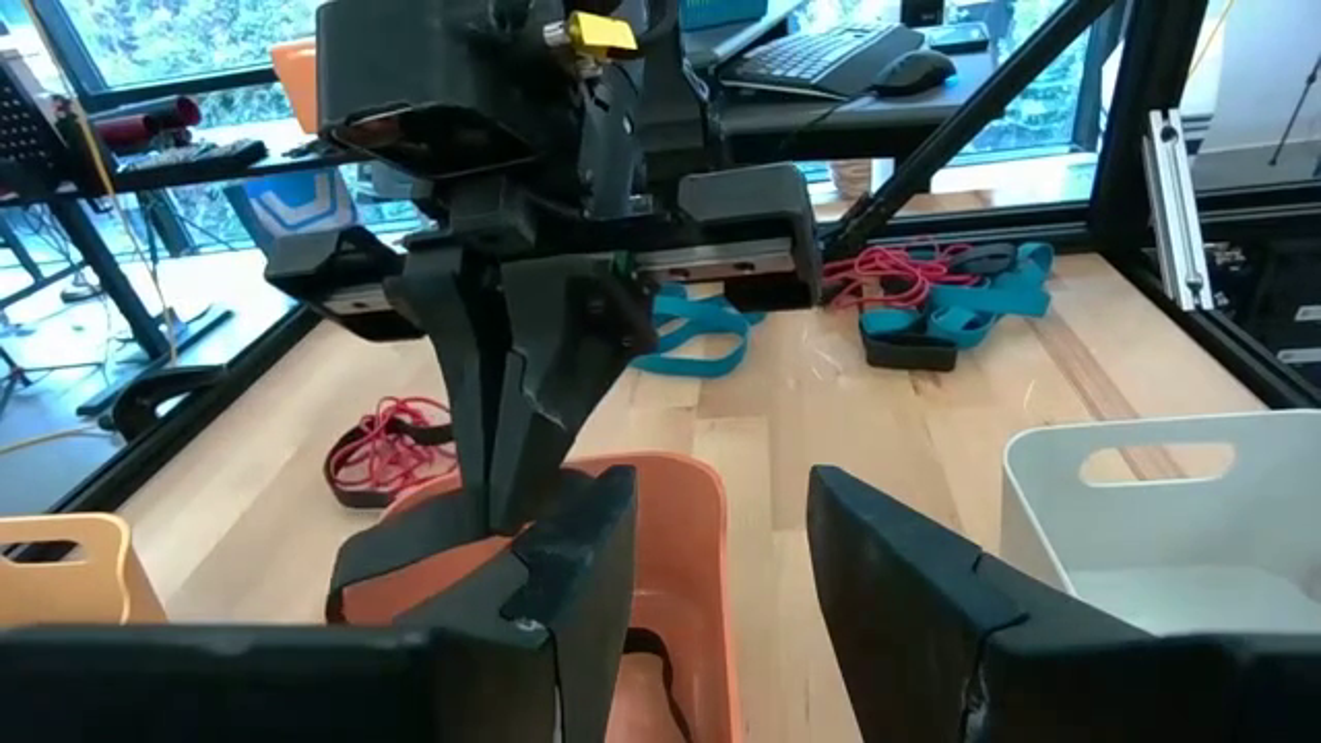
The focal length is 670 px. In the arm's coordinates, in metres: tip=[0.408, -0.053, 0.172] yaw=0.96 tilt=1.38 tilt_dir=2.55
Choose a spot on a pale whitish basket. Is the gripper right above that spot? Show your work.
Pale whitish basket: at (1185, 554)
Spot straight below the gripper: below the picture
Offset right in the picture ≈ 0.196 m
Offset up in the picture ≈ 0.123 m
Picture right, in the arm's axes = (cos(yaw), sin(yaw)) = (cos(0.96), sin(0.96)) = (0.574, 0.819)
Picture up, in the arm's axes = (-sin(yaw), cos(yaw)) = (-0.819, 0.574)
Move = offset right × picture right + offset up × picture up = 0.196 × (0.574, 0.819) + 0.123 × (-0.819, 0.574) = (0.012, 0.231) m
Target = tip + move = (0.408, -0.053) + (0.012, 0.231) = (0.420, 0.178) m
Length of the move = √(0.012² + 0.231²) = 0.231 m
Lined up (within 0.02 m)? 0.231 ≥ 0.02, so no
